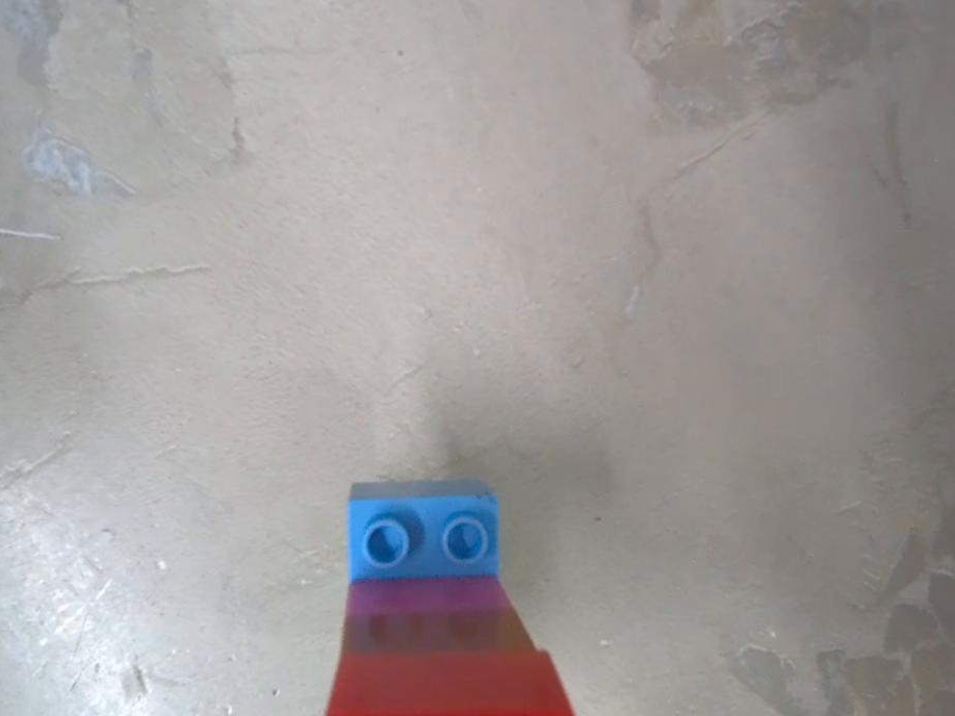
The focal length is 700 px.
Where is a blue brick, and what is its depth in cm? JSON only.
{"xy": [418, 526], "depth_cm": 14.4}
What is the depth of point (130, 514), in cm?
19.8
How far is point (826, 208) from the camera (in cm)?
21.5
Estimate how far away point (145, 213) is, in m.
0.193
